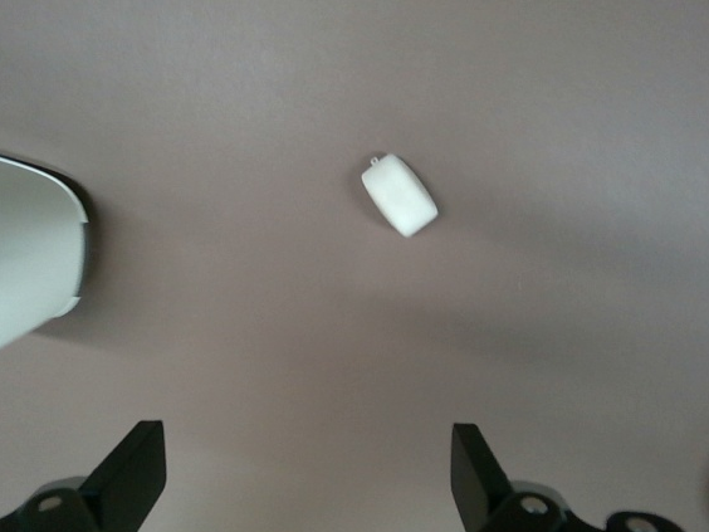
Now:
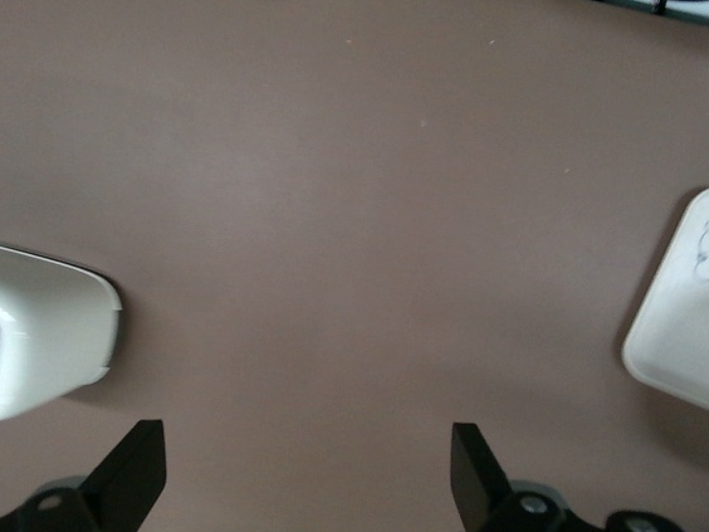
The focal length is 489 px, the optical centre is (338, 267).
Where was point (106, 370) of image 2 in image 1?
[77, 300]
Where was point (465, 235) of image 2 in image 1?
[560, 124]
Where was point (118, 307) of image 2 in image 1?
[86, 219]
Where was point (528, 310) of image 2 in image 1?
[631, 226]
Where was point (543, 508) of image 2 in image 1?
on the gripper
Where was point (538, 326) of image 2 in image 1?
[641, 248]
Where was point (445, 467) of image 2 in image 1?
[503, 413]
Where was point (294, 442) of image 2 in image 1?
[321, 384]
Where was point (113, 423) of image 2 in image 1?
[94, 361]
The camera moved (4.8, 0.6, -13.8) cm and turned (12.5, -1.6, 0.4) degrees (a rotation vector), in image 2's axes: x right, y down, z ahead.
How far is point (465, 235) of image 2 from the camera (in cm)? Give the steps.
Match in image 1: (560, 124)
Lens distortion: small
With the camera's turn undone = (560, 124) rotated by (-12.5, 1.6, -0.4) degrees = (567, 232)
Disparity in x = 567 - 465 = 102 px
Pixels from centre = 567 - 338 = 229 px
Depth = (focal length × move right - pixels from centre × move ahead) / disparity = (489 × 4.8 - 229 × (-13.8)) / 102 = (2347.2 - (-3160.2)) / 102 = 5507.4 / 102 = 54.0 cm
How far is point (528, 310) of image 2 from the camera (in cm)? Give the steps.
Match in image 1: (631, 226)
Lens distortion: small
With the camera's turn undone = (631, 226) rotated by (-12.5, 1.6, -0.4) degrees = (652, 331)
Disparity in x = 652 - 528 = 124 px
Pixels from centre = 652 - 338 = 314 px
Depth = (focal length × move right - pixels from centre × move ahead) / disparity = (489 × 4.8 - 314 × (-13.8)) / 124 = (2347.2 - (-4333.2)) / 124 = 6680.4 / 124 = 53.9 cm
